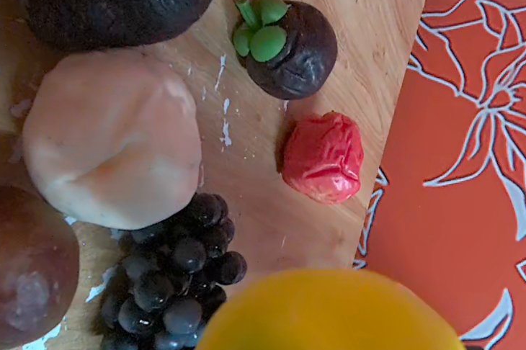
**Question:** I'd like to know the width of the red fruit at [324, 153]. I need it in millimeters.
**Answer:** 68 millimeters

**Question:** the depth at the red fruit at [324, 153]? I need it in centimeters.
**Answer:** 39.4 centimeters

